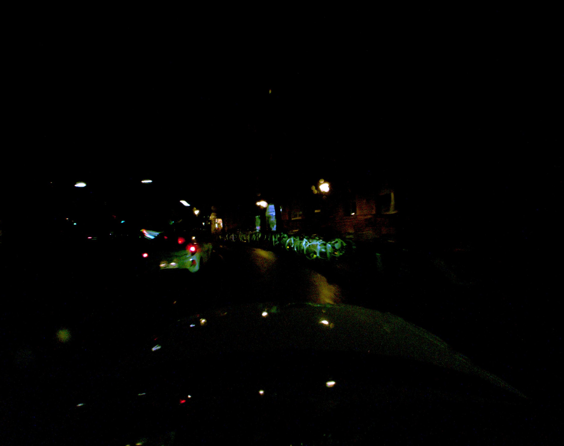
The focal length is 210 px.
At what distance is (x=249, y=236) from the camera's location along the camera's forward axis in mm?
17889

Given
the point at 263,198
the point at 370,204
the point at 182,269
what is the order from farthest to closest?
the point at 263,198
the point at 370,204
the point at 182,269

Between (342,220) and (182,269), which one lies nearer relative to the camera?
(182,269)

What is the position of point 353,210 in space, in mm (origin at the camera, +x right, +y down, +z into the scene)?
(4655, -737, 14624)

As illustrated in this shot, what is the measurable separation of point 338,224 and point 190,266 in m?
11.7

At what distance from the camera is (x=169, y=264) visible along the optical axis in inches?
229

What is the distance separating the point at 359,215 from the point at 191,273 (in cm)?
1096

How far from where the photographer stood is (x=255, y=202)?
84.5 ft

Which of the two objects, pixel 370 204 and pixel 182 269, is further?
pixel 370 204

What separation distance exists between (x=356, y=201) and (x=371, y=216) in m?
1.91

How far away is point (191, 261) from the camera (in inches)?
233

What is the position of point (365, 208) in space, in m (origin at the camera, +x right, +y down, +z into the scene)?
(4.94, -0.80, 13.10)

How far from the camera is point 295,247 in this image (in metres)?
9.84

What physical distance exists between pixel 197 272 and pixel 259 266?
2415 millimetres

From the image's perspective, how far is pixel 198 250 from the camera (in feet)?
20.9

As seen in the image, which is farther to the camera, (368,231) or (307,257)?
(368,231)

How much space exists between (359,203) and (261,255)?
745 centimetres

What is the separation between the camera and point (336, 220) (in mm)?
15642

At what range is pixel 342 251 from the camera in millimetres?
8928

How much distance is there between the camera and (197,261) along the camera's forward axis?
6021mm

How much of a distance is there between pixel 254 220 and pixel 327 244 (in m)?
18.5

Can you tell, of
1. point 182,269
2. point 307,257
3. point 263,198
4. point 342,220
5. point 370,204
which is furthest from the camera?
point 263,198

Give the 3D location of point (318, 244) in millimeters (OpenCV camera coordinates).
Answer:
(1316, 880, 8504)
